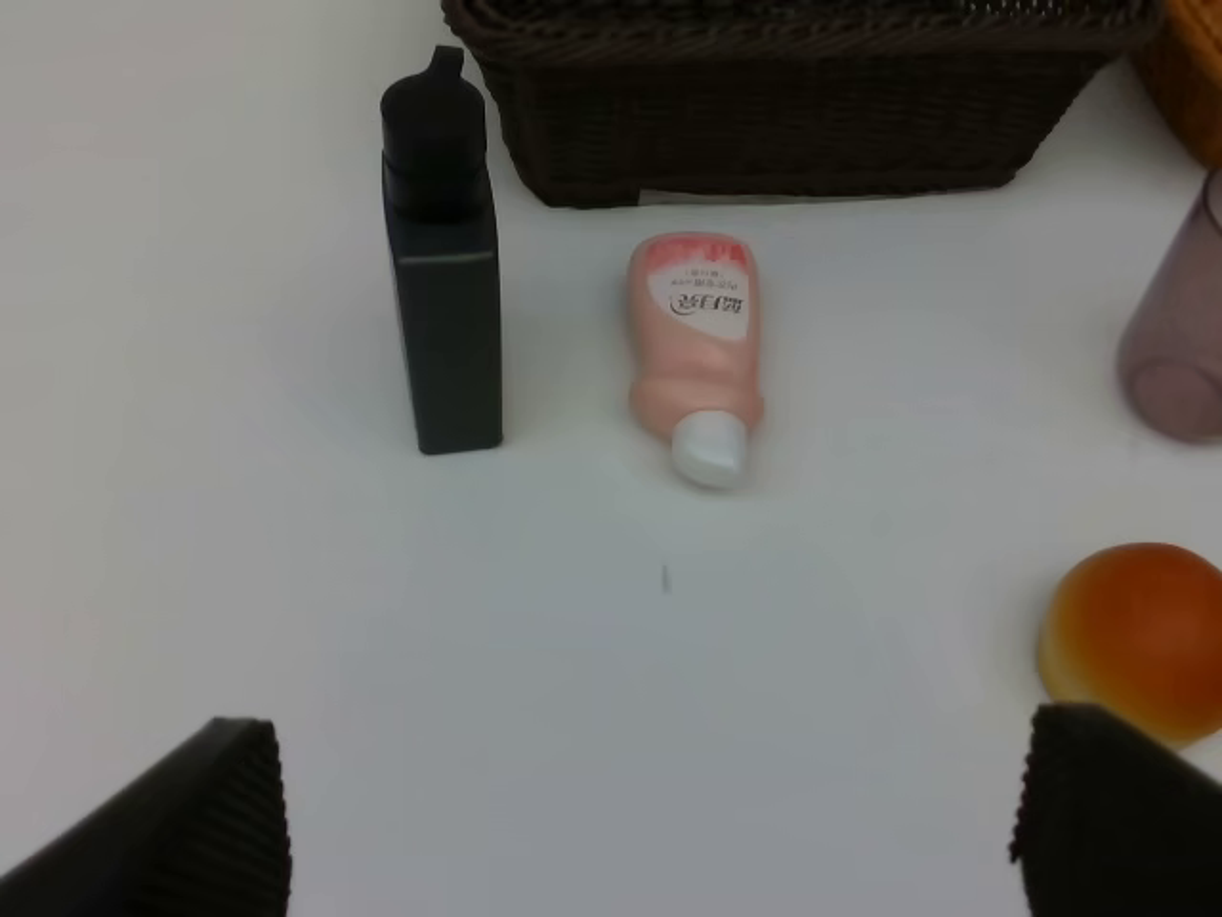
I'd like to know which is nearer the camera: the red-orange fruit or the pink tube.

the red-orange fruit

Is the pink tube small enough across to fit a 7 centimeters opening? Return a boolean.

true

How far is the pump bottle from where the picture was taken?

37.4 centimeters

